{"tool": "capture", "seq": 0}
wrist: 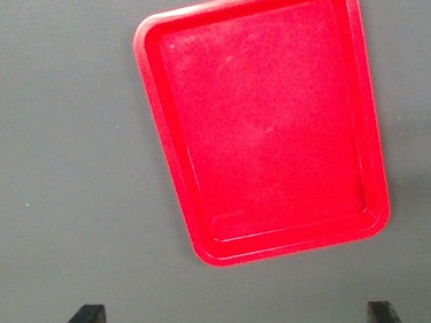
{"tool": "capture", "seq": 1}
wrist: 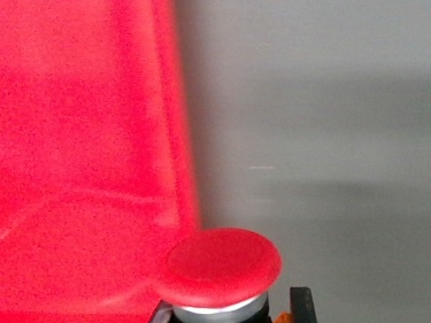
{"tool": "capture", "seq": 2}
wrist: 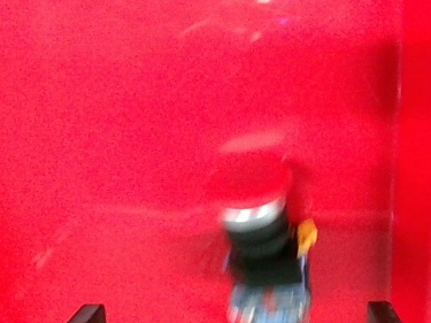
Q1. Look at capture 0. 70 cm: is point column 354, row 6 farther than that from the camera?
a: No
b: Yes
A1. a

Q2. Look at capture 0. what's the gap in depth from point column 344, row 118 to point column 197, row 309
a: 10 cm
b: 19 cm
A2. a

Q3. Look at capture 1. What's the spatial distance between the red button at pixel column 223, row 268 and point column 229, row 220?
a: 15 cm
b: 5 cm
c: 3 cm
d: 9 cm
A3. a

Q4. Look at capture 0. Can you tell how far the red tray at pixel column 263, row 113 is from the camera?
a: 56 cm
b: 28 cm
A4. a

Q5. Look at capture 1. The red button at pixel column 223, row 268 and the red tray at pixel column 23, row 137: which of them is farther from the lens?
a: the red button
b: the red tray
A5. b

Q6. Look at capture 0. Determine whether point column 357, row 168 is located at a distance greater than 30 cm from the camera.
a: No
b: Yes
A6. b

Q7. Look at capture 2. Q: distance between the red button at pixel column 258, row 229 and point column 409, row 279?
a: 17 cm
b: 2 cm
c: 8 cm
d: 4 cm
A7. c

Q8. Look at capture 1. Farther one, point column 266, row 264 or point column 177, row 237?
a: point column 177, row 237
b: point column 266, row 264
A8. a

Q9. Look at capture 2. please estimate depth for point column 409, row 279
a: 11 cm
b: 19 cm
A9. b

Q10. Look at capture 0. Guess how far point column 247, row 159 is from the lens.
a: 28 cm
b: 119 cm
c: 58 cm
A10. c

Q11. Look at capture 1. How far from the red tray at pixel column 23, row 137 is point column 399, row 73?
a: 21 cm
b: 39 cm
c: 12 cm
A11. a

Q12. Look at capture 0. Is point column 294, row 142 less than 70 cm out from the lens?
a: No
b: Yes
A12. b

